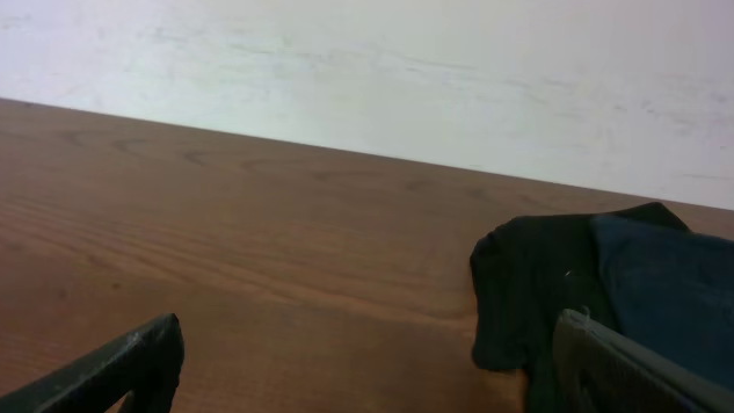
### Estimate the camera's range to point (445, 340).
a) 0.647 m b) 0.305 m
b

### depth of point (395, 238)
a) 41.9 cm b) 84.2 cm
a

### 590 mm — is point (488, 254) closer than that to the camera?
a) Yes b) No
a

